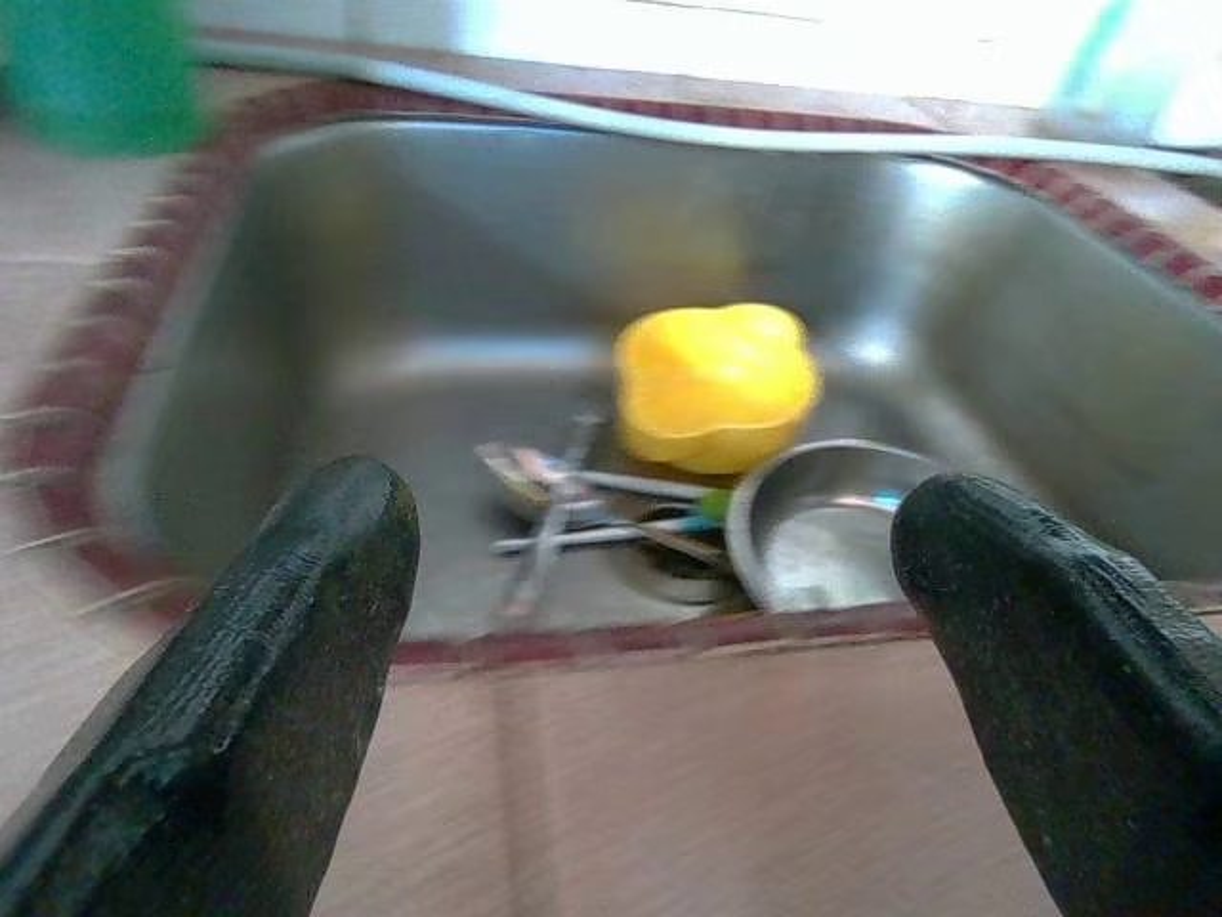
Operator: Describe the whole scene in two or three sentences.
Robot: A metal sink with a dark red border is set into a tiled counter, and it holds a yellow object with a wavy outline, a round metal container and some utensils. A white tube or cable runs along the back of the sink, and a blurry green object is at the upper left. Two dark gripper fingers reach in from the bottom corners.
Operator: Would a 30 centimetres slot accommodate the yellow dish at <715, 383> widthwise? Answer yes or no.
Robot: Yes.
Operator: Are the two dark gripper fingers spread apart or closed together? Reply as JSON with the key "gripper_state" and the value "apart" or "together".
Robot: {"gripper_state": "apart"}
